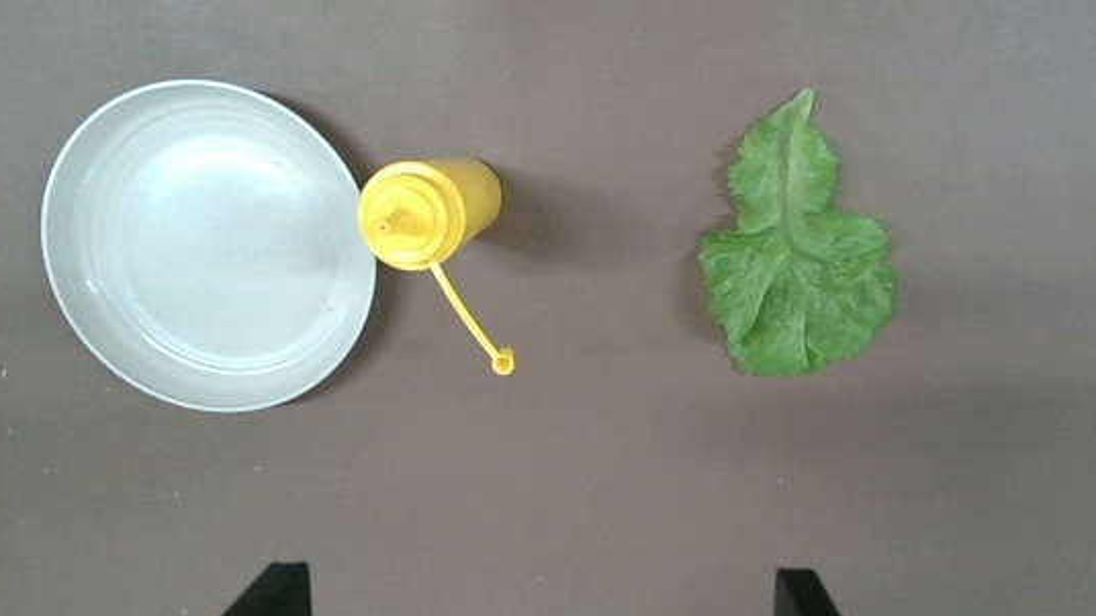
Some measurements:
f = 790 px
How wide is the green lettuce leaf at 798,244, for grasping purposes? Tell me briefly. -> Maybe 9.3cm.
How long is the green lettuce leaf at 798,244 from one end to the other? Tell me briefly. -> About 14.4cm.
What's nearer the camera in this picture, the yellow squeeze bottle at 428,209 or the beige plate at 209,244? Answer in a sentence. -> The nearer one is the yellow squeeze bottle.
